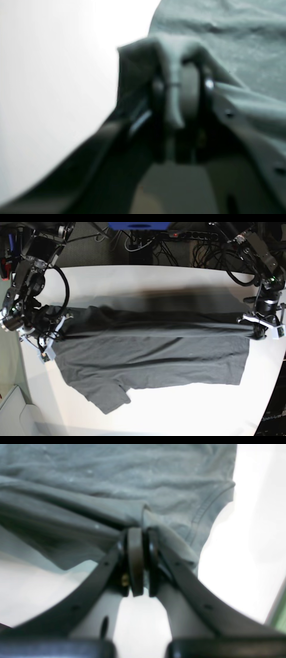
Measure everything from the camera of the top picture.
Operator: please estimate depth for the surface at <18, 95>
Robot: 0.278 metres.
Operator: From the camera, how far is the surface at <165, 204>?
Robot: 0.221 metres.
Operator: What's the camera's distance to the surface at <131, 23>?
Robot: 0.295 metres.
